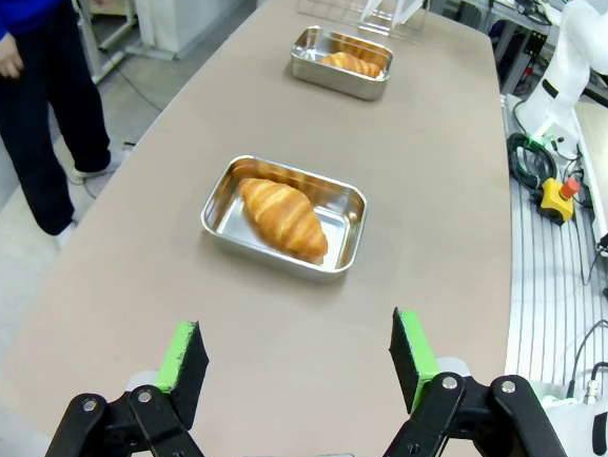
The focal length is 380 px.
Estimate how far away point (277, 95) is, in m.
0.649
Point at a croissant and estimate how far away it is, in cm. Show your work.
Position in the image: (281, 211)
Endpoints: (259, 179), (314, 261)
Apparent span = sqrt((314 - 259)^2 + (261 - 179)^2) = 99 px
Real span: about 12.7 cm
Distance = focal length * real span / apparent span = 380 * 12.7 / 99 = 48.7 cm
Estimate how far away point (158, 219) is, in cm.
49.0
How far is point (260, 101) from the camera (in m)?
0.636
